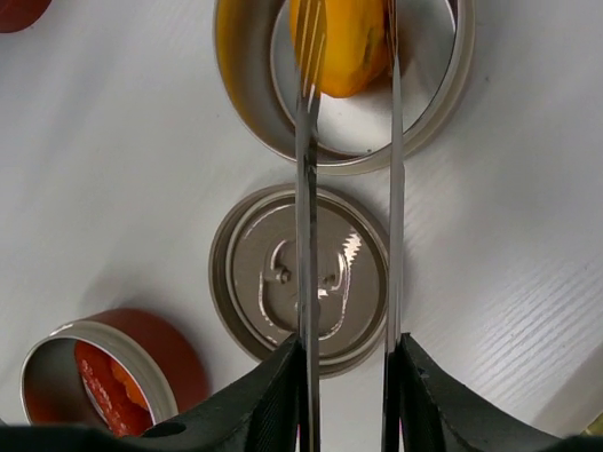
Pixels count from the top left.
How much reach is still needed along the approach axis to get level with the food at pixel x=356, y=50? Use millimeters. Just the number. 115
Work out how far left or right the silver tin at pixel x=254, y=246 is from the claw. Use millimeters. 59 left
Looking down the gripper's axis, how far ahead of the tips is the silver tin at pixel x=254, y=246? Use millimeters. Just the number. 108
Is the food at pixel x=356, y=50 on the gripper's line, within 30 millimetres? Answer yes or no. No
